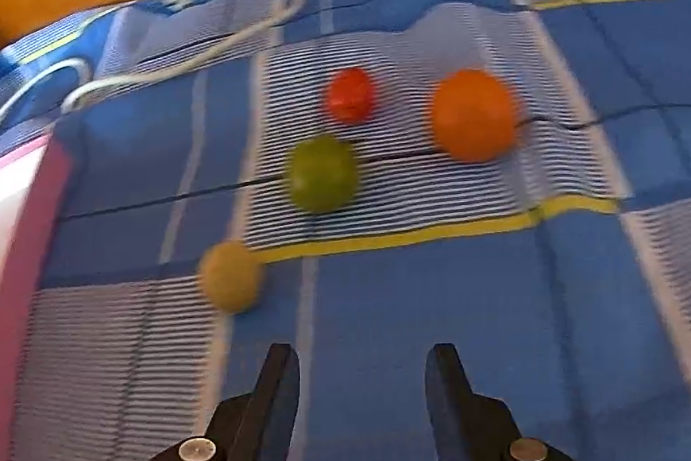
Tap the tan round fruit located at (228, 269) on its left side, camera view. Does the tan round fruit located at (228, 269) end up farther or closer, relative to the orange located at (475, 107)?

closer

From the camera's view, the space between the red tomato located at (352, 93) and the orange located at (475, 107) lies on which side of the orange located at (475, 107), left or right?

left

Sweeping a ruler's edge top-to-bottom across the picture, which object does it meet first, the green tomato located at (321, 164) or the tan round fruit located at (228, 269)?

the green tomato

If this photo were printed and then turned round through a half circle, which side would the tan round fruit located at (228, 269) be on, left or right?

right

